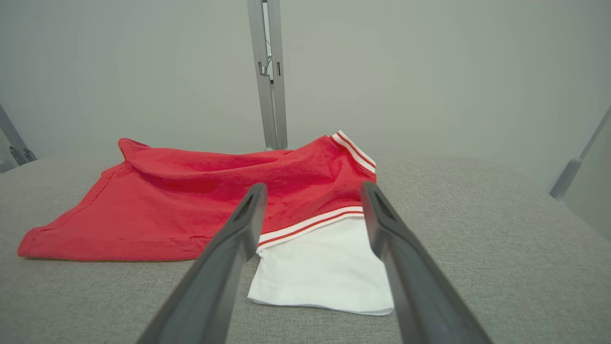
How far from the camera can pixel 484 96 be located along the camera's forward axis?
65.9 cm

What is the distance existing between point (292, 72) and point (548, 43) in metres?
0.676

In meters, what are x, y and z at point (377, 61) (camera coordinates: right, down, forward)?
(0.195, -0.296, 0.636)

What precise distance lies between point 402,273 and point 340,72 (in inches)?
26.31

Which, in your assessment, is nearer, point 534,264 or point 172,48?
point 534,264

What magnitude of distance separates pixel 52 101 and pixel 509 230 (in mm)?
1265

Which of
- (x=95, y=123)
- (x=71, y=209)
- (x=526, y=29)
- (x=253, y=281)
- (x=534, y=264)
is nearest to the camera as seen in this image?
(x=253, y=281)

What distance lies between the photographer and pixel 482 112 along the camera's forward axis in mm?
682

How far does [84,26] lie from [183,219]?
76.5 centimetres

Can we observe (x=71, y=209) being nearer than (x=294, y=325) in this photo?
No

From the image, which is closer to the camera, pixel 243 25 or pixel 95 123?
pixel 243 25

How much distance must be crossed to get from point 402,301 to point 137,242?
11.32 inches

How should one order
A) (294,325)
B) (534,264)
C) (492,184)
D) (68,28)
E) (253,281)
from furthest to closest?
(68,28) → (492,184) → (534,264) → (253,281) → (294,325)

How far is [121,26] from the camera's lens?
634 millimetres

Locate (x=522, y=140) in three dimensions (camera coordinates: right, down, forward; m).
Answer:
(0.677, -0.096, 0.713)

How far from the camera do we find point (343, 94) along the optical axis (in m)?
0.689

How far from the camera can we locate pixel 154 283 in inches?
9.01

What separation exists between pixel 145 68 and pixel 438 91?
2.819ft

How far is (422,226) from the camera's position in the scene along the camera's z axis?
29.2 cm

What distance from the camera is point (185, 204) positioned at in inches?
11.97

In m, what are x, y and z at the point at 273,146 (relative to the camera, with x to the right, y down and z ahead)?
(-0.108, -0.081, 0.792)

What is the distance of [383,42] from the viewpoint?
0.611 m

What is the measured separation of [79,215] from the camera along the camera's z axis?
30.4cm
